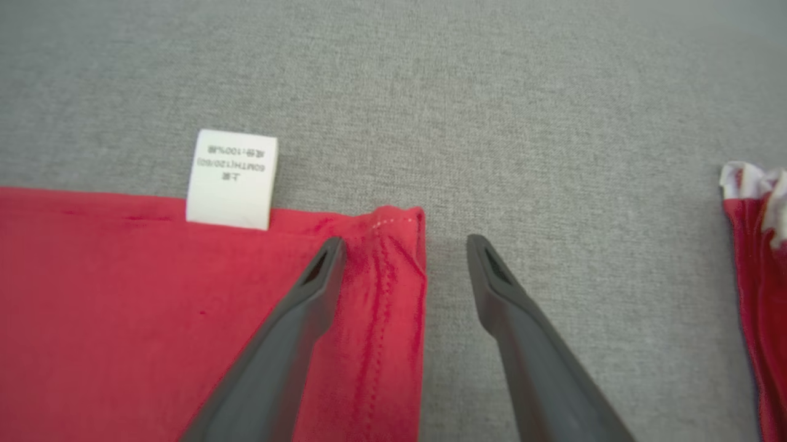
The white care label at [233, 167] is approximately 27 mm in width.
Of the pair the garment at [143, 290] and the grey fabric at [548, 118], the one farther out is the grey fabric.
